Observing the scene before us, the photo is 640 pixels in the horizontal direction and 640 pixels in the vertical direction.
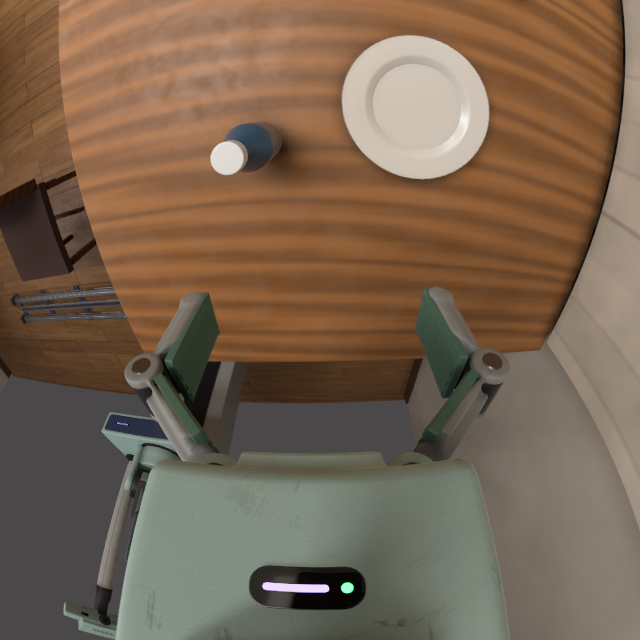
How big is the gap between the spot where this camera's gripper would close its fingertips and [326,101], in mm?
355

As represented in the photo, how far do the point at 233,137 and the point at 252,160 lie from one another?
3.2cm

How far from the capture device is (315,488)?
0.163 ft

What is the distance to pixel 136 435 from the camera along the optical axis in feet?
2.606

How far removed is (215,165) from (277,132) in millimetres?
157

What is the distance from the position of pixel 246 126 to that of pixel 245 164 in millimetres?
69

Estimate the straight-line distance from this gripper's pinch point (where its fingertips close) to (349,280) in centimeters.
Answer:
39.4

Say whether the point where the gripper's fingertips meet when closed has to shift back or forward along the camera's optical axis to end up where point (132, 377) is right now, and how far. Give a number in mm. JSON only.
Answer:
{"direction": "back", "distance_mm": 49}

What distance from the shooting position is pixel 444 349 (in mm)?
107

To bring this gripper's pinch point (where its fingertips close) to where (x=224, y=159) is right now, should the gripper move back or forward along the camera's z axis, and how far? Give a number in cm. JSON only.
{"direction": "forward", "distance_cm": 9.3}

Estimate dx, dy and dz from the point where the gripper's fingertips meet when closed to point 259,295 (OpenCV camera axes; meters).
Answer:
(-0.109, -0.040, 0.403)

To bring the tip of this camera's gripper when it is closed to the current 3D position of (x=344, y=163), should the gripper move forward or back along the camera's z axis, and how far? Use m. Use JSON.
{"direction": "forward", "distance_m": 0.256}

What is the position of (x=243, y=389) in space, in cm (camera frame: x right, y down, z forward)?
(-59.3, 53.9, 221.9)

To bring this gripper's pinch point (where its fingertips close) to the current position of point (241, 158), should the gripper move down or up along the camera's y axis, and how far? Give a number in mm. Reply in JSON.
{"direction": "up", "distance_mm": 137}

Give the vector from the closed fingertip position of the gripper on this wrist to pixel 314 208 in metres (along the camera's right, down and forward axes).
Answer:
(-0.007, -0.167, 0.302)

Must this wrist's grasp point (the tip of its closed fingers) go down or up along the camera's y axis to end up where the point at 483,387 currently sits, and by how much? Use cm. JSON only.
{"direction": "down", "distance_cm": 2.8}

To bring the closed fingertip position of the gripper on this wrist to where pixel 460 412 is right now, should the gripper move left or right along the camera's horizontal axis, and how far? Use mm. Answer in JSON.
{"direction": "right", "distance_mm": 42}

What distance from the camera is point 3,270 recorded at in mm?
1437

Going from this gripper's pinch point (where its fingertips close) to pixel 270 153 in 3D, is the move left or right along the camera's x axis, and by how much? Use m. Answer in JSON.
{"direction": "left", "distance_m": 0.054}

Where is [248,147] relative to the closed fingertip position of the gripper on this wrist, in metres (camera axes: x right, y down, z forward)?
(-0.068, -0.164, 0.116)
